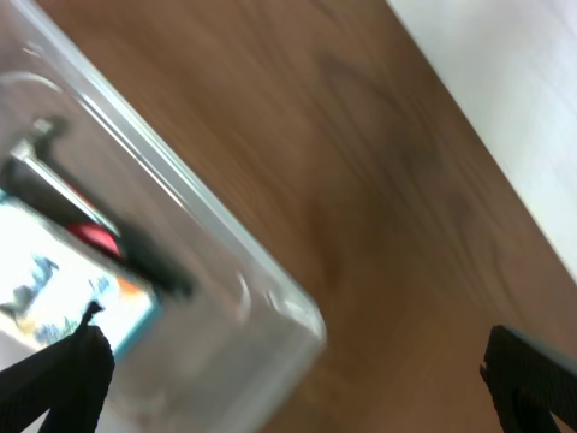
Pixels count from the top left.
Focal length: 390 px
How far apart, point to point, are the surface at (457, 207) and the surface at (10, 37)?
[A] 22.4 centimeters [B] 46.0 centimeters [C] 10.9 centimeters
[B]
Between the surface at (59, 90) and the surface at (345, 148), what's the distance?
[A] 13.8 centimeters [B] 26.1 centimeters
[B]
Given the surface at (235, 251) and the surface at (457, 207), return the one farther from the camera.
[A] the surface at (457, 207) [B] the surface at (235, 251)
[A]
depth check: the surface at (10, 37) vs the surface at (349, 161), which is farther
[A] the surface at (349, 161) [B] the surface at (10, 37)
[A]
What depth would a depth sensor at the camera report for the surface at (59, 90)?
[A] 31.2 centimeters [B] 72.7 centimeters [C] 47.7 centimeters [D] 111.0 centimeters
[A]
In this picture, how far from the camera is the surface at (345, 148)?
[A] 18.5 centimeters [B] 8.5 centimeters [C] 3.9 centimeters [D] 40.3 centimeters
[D]
